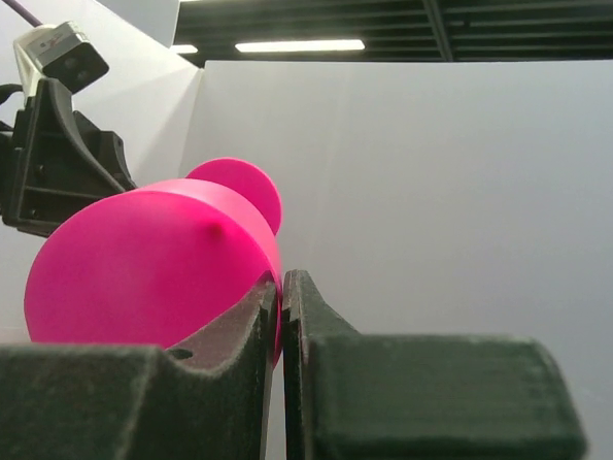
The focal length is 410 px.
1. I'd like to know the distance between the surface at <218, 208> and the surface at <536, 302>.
647 millimetres
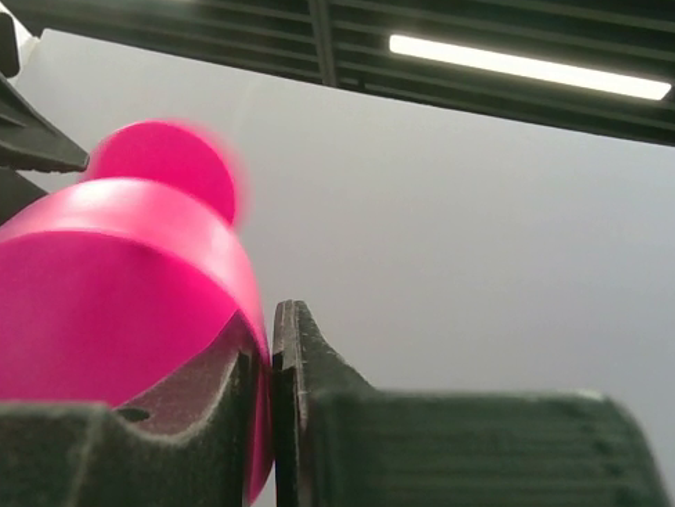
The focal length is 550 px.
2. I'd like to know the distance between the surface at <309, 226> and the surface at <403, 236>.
133 millimetres
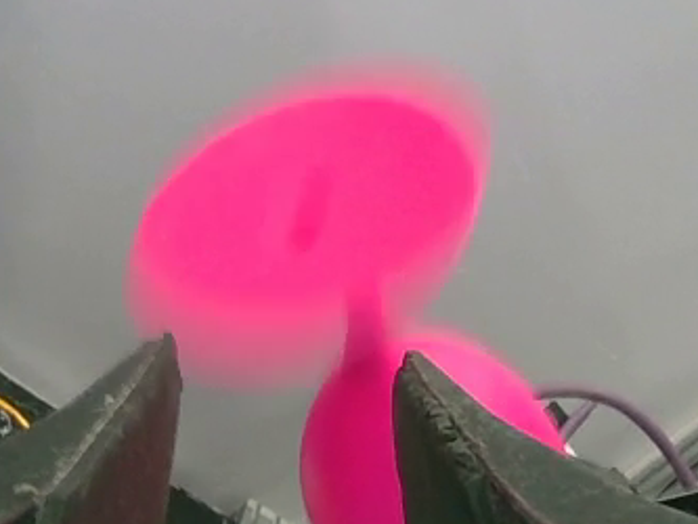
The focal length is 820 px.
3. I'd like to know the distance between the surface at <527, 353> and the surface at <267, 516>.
373 millimetres
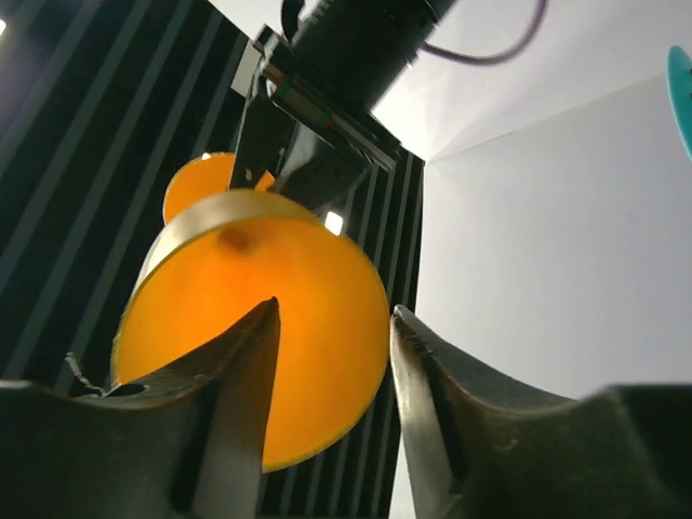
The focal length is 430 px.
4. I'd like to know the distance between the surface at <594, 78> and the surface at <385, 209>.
1995 millimetres
